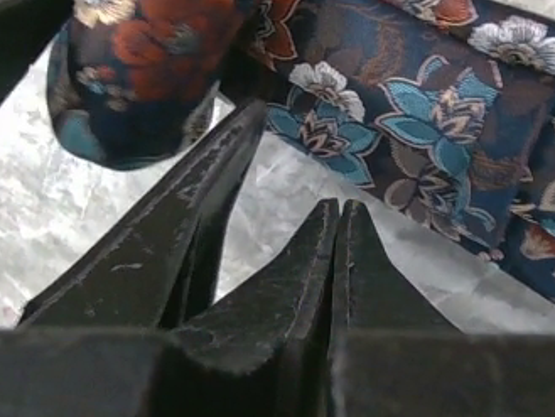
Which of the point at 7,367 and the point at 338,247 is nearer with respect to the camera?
the point at 7,367

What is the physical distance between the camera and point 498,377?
0.106 ft

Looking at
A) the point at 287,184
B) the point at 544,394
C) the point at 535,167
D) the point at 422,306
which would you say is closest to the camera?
the point at 544,394

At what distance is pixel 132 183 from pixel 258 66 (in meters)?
0.095

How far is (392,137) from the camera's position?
16.9cm

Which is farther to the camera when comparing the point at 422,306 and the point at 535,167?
the point at 535,167

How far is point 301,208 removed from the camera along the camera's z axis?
0.712 ft

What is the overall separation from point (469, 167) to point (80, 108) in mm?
92

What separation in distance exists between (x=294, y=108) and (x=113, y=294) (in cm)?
9.5

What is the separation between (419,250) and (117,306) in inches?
4.40

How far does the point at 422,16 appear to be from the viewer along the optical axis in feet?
0.518

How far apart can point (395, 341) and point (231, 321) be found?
2.06 inches

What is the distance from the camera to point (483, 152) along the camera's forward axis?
0.496ft

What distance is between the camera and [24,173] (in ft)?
0.995

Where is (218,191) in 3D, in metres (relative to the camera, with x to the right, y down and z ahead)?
(-0.012, -0.004, 0.142)

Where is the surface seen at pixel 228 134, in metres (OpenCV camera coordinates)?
(-0.010, -0.016, 0.146)

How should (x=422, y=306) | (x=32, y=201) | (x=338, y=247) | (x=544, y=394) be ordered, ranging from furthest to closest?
(x=32, y=201)
(x=338, y=247)
(x=422, y=306)
(x=544, y=394)

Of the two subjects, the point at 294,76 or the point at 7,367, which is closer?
the point at 7,367

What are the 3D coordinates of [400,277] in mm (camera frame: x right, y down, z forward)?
(19, 10, 100)

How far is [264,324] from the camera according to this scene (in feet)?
0.273

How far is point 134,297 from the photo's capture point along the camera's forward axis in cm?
10.8

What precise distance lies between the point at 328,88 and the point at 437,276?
0.216 feet

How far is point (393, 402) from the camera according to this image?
32 mm
